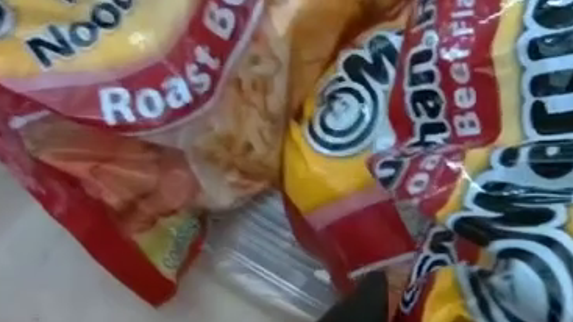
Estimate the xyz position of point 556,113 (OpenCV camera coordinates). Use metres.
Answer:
(0.036, -0.006, 0.063)

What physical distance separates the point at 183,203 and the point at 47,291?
6.1 cm

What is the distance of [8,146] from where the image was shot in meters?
0.130

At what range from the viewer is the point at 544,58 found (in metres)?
0.065

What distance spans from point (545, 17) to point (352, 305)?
0.054 m

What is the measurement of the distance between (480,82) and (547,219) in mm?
24

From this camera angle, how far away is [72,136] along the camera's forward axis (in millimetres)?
129

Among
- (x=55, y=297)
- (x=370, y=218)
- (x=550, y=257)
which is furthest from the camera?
(x=55, y=297)

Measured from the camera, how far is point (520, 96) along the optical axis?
0.067m

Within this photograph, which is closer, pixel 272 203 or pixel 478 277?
pixel 478 277

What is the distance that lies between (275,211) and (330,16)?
6.8 centimetres

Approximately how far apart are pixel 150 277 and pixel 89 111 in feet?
0.162

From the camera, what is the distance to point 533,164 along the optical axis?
0.063 m

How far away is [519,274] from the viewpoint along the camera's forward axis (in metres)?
0.057

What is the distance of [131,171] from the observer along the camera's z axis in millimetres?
132

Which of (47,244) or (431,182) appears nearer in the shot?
(431,182)

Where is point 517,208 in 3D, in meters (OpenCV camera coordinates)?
(0.030, 0.006, 0.061)

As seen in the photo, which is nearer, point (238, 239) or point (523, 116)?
point (523, 116)

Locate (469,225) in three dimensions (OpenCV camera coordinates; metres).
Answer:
(0.025, 0.009, 0.065)

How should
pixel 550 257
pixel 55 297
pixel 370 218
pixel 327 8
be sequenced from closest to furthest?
1. pixel 550 257
2. pixel 370 218
3. pixel 327 8
4. pixel 55 297

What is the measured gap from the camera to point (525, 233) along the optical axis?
59 mm

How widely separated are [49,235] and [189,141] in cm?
7.2

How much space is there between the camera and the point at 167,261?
0.144 meters
